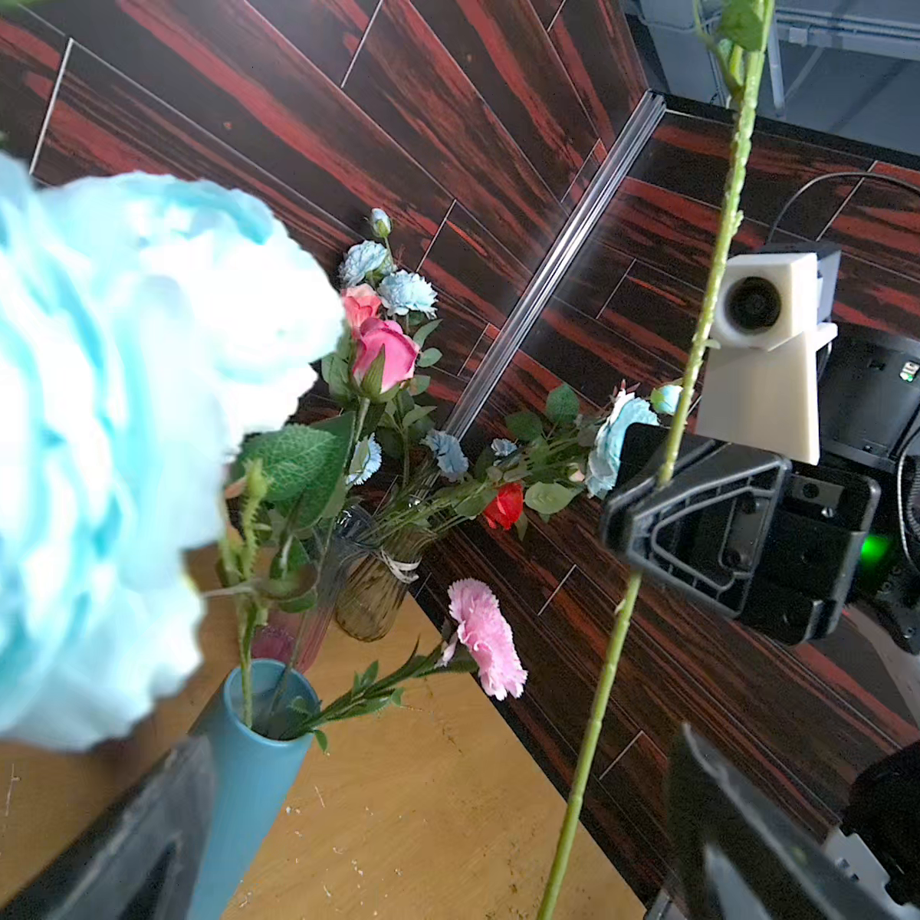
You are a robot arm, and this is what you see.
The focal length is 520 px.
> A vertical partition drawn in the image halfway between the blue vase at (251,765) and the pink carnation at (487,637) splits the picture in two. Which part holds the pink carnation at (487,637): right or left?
Right.
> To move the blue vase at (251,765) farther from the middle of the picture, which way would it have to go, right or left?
Left.
